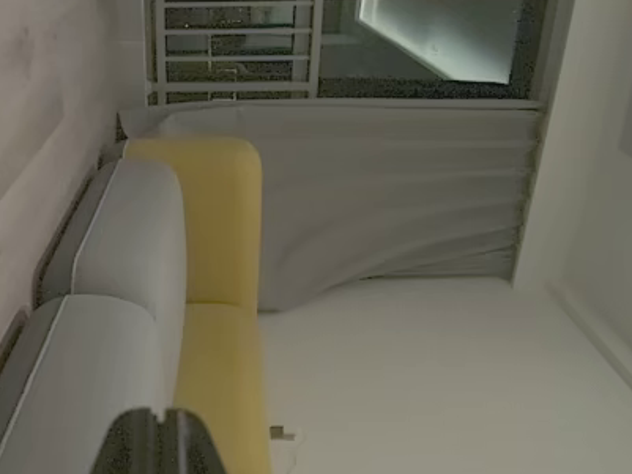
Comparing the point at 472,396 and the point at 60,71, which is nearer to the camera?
the point at 60,71

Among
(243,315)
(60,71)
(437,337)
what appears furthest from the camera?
(437,337)

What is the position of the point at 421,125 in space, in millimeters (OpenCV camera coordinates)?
(485, -529, 3959)

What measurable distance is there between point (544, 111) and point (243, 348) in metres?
2.107

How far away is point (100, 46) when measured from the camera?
10.324 feet

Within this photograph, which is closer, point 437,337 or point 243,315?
point 243,315

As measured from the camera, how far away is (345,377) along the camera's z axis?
3.317 meters

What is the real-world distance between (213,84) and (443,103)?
3.671ft

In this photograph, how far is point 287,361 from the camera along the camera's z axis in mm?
3364

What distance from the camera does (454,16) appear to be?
4.115m

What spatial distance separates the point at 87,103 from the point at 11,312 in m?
1.268

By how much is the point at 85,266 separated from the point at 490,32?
2850 millimetres

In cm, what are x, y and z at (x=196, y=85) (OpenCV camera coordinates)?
(-60.8, -75.6, 394.5)

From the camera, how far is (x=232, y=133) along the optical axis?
3.755 metres

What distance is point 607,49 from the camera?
400.3cm

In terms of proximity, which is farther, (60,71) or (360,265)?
(360,265)

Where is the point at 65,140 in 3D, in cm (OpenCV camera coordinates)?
(-79.0, -31.0, 240.5)

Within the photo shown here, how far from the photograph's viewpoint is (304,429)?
292.5 cm

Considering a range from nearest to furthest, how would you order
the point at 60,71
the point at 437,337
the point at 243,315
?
1. the point at 60,71
2. the point at 243,315
3. the point at 437,337

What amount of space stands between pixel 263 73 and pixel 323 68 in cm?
30.1

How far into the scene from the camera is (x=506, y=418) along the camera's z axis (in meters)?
3.158

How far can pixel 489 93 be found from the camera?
419.4cm

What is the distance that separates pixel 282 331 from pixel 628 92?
2.017 m
